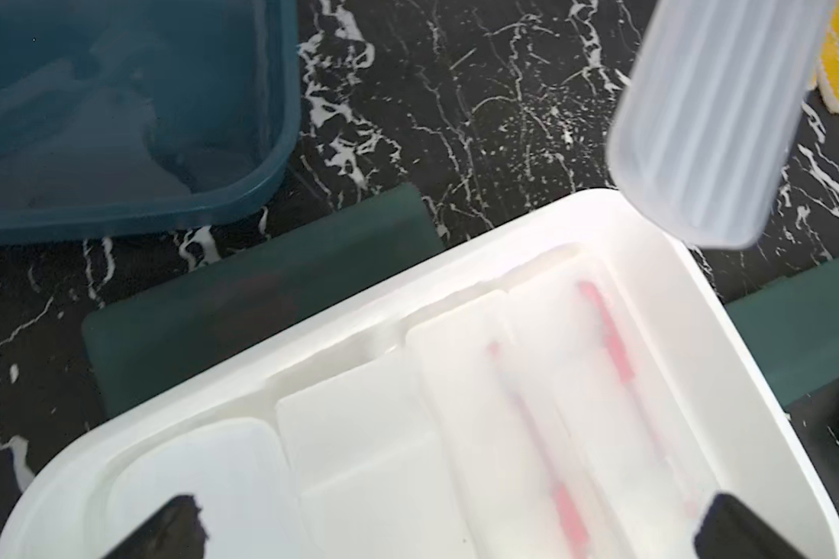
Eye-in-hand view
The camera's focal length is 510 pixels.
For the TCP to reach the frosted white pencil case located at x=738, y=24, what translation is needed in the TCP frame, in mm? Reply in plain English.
Approximately 105 millimeters to the right, 67 millimeters up and 139 millimeters forward.
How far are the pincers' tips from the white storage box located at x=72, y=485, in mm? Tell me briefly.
Approximately 198 millimeters.
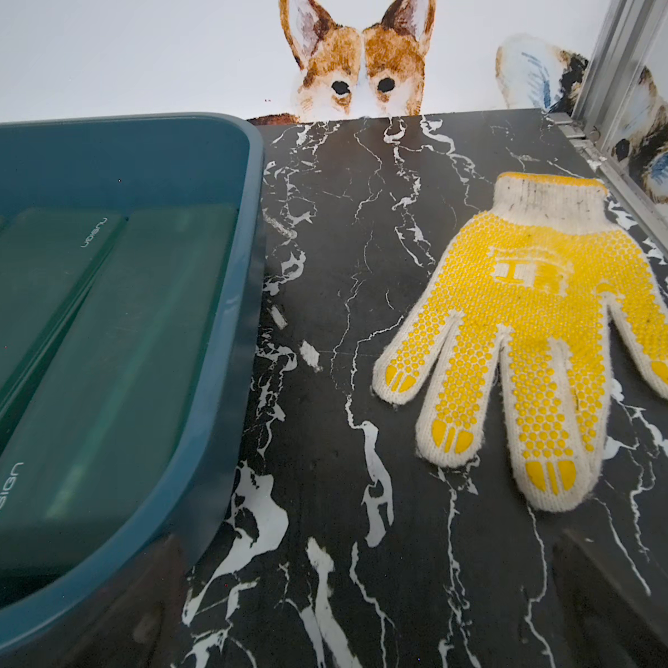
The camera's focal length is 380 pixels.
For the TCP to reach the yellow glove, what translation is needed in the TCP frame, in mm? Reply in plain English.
Approximately 92 millimeters to the right, 2 millimeters up and 126 millimeters forward.
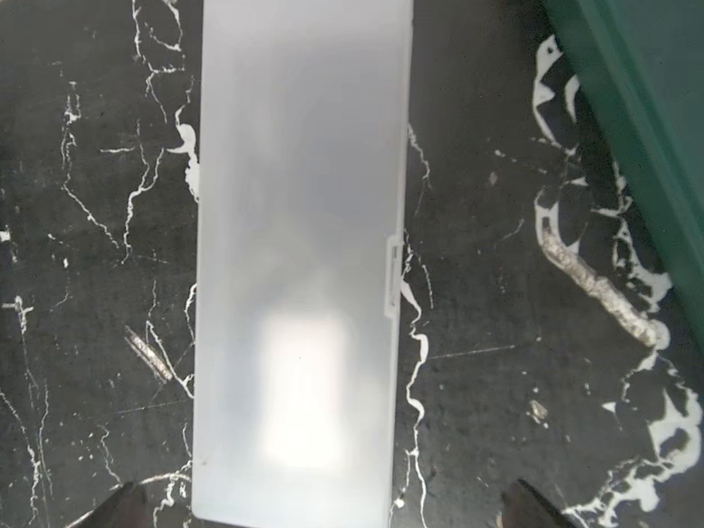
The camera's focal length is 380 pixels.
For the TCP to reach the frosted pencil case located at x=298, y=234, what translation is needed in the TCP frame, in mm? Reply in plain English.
Approximately 12 millimeters to the left, 35 millimeters up and 84 millimeters forward.
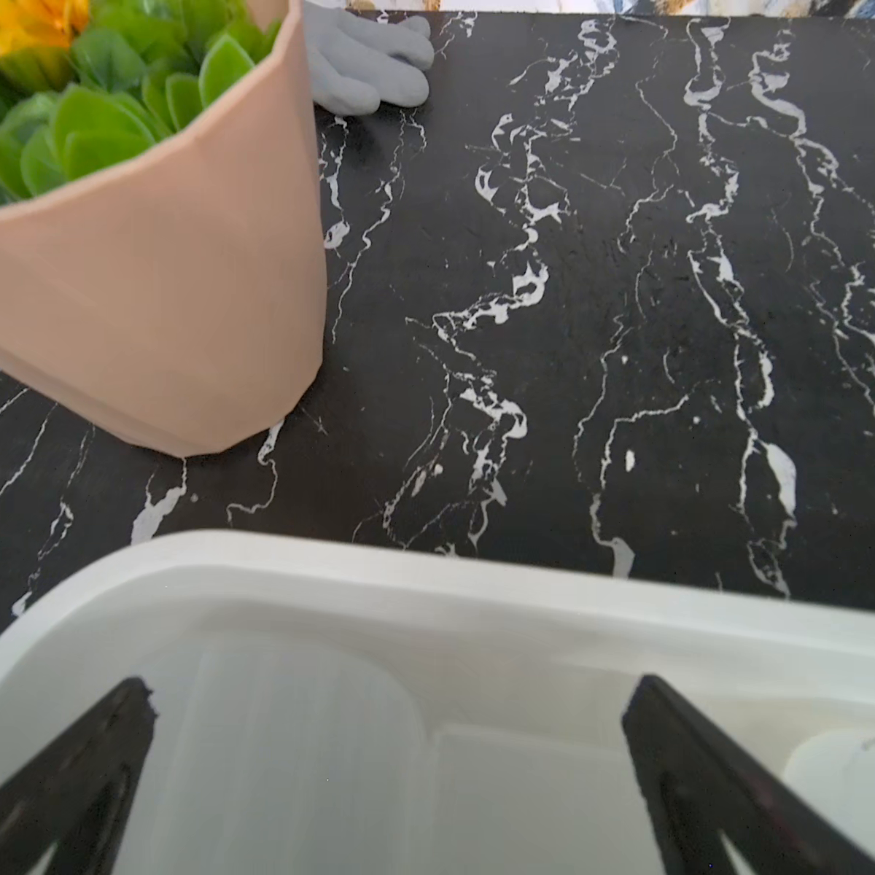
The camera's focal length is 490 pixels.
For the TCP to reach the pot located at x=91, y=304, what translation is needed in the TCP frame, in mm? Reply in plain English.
Approximately 70 millimeters to the left, 60 millimeters up and 50 millimeters forward.
